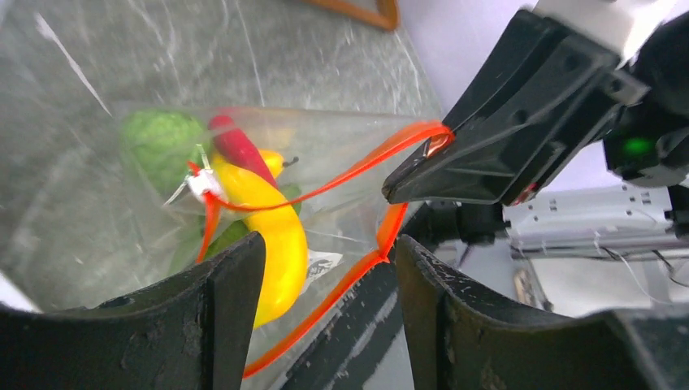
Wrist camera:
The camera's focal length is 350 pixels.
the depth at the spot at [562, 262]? 103.2cm
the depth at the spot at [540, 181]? 22.0cm
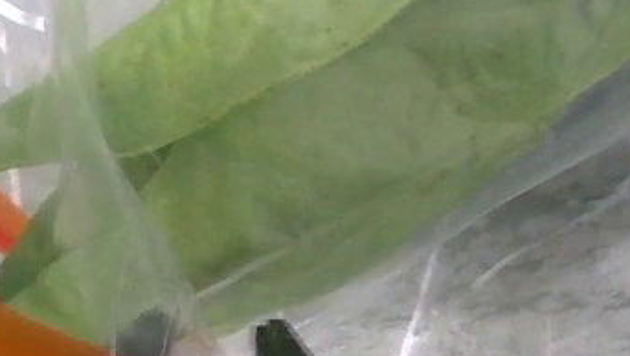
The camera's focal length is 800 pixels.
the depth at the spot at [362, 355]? 22.0cm
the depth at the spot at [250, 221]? 15.4cm
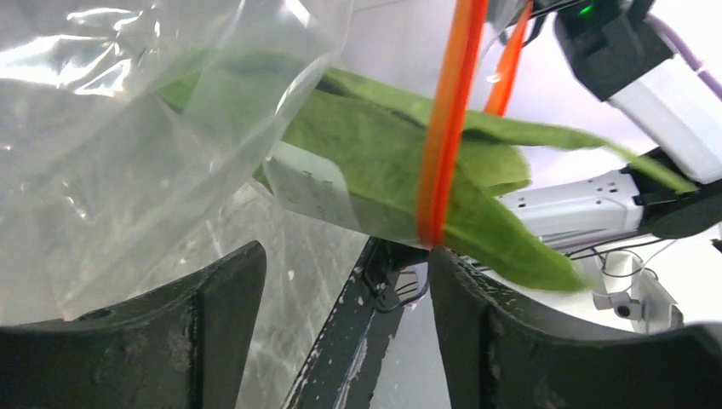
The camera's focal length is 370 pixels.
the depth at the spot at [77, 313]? 23.4cm
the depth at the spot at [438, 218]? 14.4cm
